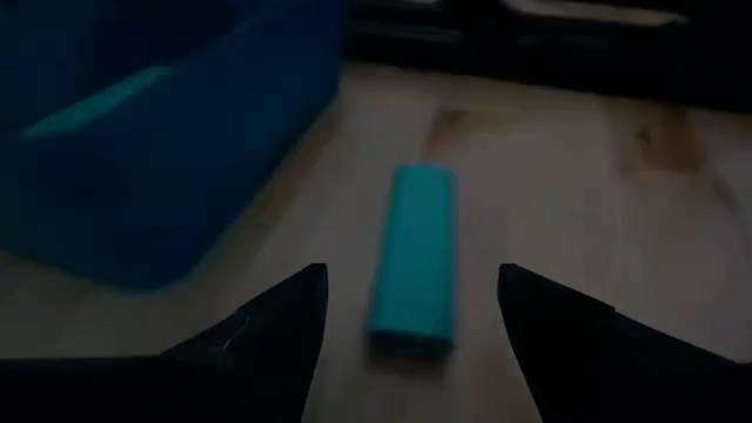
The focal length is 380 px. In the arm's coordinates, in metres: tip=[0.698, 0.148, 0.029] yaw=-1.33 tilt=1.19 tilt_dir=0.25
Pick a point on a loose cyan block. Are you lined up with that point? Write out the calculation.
Loose cyan block: at (414, 257)
Going straight down, the gripper lands at: (414, 296)
Error right in the picture: about 0.001 m
Error up in the picture: about 0.015 m
Picture right, in the arm's axes = (cos(yaw), sin(yaw)) = (cos(-1.33), sin(-1.33)) = (0.238, -0.971)
Picture up, in the arm's axes = (-sin(yaw), cos(yaw)) = (0.971, 0.238)
Move = error right * picture right + error up * picture up = 0.001 * (0.238, -0.971) + 0.015 * (0.971, 0.238) = (0.015, 0.003) m
Goal = tip + move = (0.698, 0.148) + (0.015, 0.003) = (0.713, 0.151) m
Distance to move = sqrt(0.015^2 + 0.003^2) = 0.015 m
Lined up (within 0.02 m)? 0.015 < 0.02, so yes
